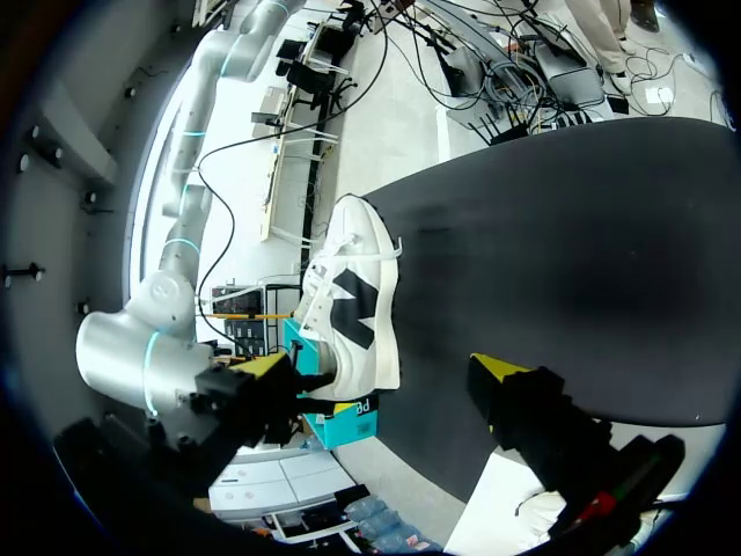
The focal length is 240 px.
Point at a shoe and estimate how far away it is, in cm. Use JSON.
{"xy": [351, 278], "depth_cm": 30.1}
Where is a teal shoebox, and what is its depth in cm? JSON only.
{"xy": [353, 422], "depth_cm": 55.0}
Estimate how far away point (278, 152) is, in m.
2.55
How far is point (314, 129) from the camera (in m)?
3.22
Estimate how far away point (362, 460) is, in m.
2.12
